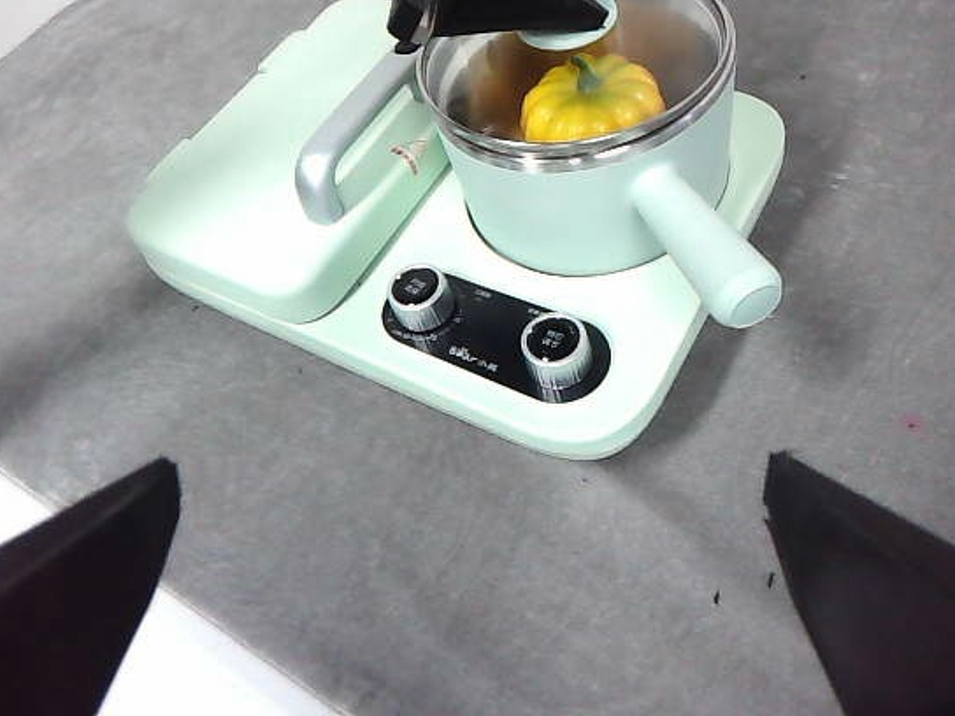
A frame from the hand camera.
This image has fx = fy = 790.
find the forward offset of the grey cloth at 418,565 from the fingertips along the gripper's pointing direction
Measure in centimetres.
22.6
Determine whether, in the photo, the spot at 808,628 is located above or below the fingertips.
below
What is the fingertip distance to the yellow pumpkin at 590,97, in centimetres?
34.8
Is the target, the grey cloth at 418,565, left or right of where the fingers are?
left
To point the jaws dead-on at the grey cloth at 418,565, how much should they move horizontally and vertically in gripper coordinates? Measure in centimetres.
left by 2.7, then down by 20.8
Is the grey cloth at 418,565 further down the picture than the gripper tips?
yes
